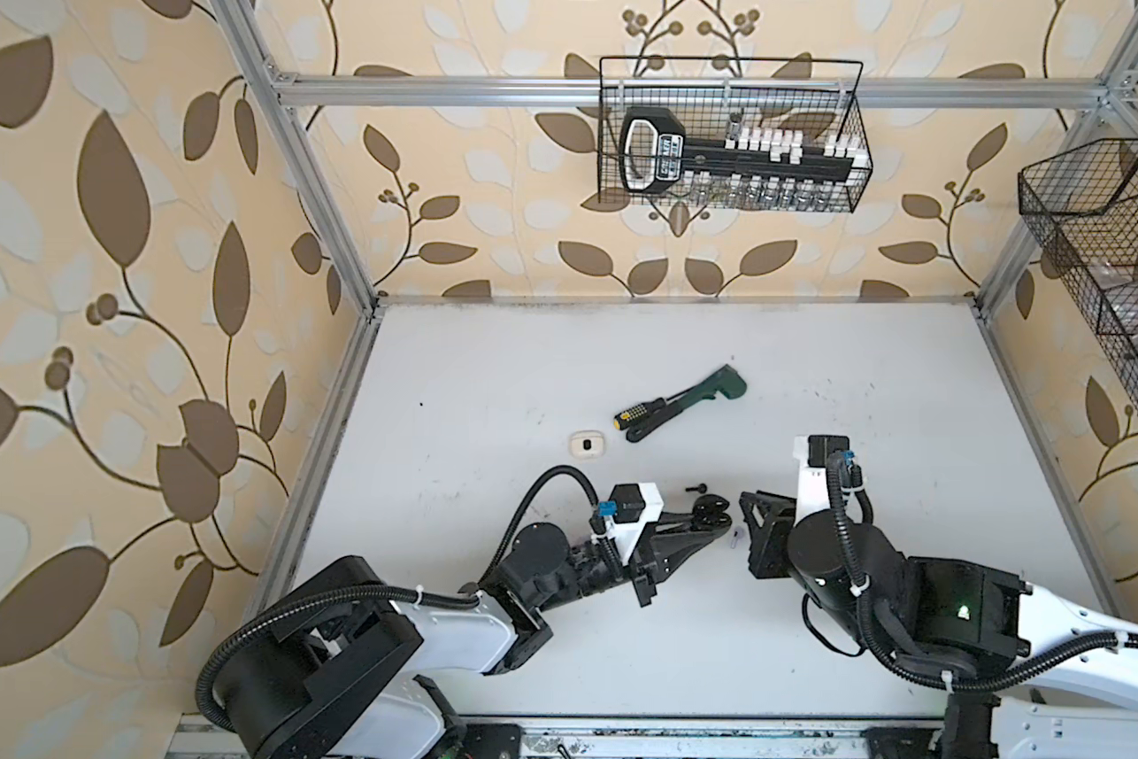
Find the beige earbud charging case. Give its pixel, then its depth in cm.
(582, 445), 100.3 cm
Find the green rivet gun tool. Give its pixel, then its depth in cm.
(639, 420), 103.8 cm
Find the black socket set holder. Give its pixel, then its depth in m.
(657, 153), 0.848 m
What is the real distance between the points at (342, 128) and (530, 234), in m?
0.328
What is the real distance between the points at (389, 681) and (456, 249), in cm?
84.7
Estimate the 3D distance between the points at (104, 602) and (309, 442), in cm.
44.0
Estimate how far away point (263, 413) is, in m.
0.950
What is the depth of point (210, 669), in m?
0.420
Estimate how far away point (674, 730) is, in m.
0.781
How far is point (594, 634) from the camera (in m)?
0.850
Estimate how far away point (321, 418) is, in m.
1.120
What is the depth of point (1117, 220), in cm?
88.5
